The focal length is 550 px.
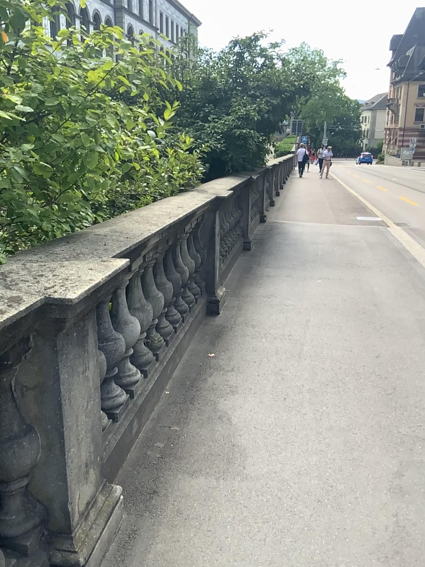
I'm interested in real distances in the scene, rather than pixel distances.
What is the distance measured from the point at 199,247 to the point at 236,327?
28.2 inches

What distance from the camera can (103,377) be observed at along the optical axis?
2208mm

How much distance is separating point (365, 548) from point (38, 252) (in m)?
1.61

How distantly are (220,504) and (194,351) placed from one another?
65.8 inches

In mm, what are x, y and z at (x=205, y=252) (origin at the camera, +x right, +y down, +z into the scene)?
(-64, -260, 4647)

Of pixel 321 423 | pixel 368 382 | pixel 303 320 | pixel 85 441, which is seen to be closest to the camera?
pixel 85 441

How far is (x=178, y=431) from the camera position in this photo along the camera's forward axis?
2830 mm

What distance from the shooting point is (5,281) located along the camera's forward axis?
1501 millimetres

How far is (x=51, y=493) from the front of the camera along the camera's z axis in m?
1.79

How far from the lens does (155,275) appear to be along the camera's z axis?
10.7 ft

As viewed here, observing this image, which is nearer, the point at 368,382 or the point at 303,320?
the point at 368,382

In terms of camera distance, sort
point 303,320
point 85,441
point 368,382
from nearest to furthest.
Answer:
point 85,441
point 368,382
point 303,320

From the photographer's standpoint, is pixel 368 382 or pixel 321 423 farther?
pixel 368 382

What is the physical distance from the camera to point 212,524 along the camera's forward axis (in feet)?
7.07

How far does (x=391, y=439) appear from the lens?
286 cm

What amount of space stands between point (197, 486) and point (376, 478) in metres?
0.81

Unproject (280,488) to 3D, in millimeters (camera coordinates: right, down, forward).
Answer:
(292, 888, 2406)

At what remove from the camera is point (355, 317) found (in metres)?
4.64

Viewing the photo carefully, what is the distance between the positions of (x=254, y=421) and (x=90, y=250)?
1462 millimetres

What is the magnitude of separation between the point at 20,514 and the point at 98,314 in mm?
709

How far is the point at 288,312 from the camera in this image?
186 inches

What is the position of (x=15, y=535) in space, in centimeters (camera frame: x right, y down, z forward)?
(-59, 76, 166)
